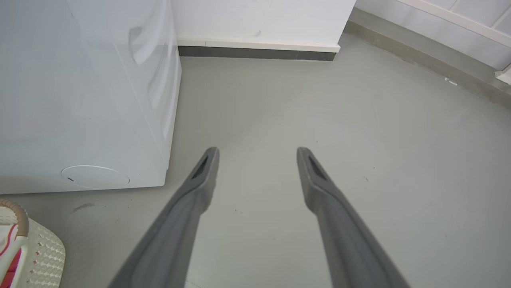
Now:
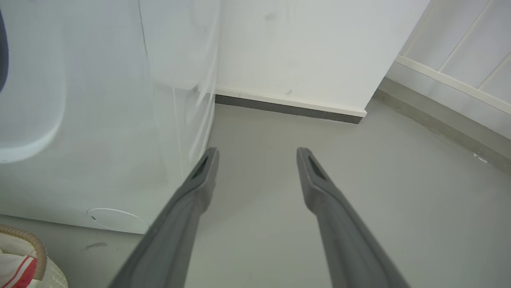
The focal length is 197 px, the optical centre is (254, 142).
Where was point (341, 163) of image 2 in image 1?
[317, 101]
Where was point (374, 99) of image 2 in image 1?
[348, 33]
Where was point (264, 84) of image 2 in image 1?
[230, 27]
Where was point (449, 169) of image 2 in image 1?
[421, 95]
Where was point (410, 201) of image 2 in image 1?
[382, 127]
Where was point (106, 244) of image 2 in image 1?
[93, 204]
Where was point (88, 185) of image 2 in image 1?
[49, 143]
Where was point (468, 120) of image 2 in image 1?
[442, 46]
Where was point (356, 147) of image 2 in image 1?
[331, 84]
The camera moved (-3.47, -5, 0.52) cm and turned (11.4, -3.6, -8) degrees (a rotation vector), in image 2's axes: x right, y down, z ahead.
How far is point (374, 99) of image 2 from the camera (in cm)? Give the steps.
In image 1: (348, 33)
Lens distortion: small
With the camera's turn undone = (348, 33) rotated by (-11.4, 3.6, 8) degrees = (367, 91)
Shift in y = 91 - 99 = -8 px, too small to triangulate
Depth ≈ 119.6 cm
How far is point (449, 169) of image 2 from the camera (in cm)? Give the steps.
In image 1: (421, 95)
Lens distortion: too large to triangulate
Depth ≈ 81.2 cm
